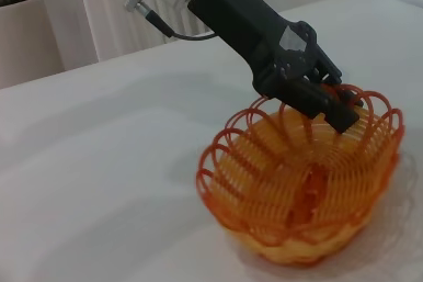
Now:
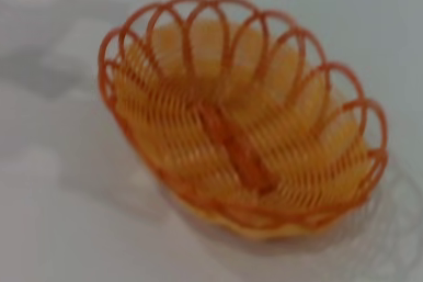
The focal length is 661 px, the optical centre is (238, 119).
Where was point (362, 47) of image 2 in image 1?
out of view
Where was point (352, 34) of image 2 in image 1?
out of view
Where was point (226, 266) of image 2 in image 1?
out of view
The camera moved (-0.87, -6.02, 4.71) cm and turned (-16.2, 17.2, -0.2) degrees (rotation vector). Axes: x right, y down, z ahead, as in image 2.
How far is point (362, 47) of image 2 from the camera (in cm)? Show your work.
Same point in image 1: out of view, so can't triangulate
Estimated depth ≈ 41.9 cm
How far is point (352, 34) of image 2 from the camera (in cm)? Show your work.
Same point in image 1: out of view, so can't triangulate
Estimated depth ≈ 42.9 cm
